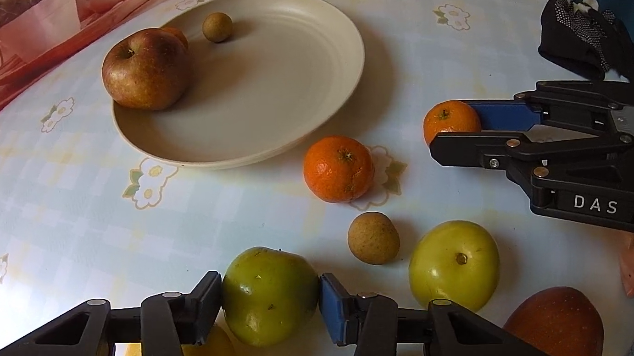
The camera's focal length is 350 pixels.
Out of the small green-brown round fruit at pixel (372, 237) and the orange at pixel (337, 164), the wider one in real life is the orange.
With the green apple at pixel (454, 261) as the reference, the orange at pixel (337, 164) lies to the left in the picture.
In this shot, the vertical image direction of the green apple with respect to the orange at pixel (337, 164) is down.
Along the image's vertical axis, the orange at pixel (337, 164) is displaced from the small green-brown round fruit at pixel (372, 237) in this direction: up.
